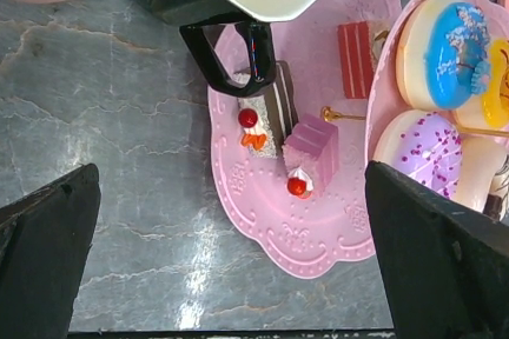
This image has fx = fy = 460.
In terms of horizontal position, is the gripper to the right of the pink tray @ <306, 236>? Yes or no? No
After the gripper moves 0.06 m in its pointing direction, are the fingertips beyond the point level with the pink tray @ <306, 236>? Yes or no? No
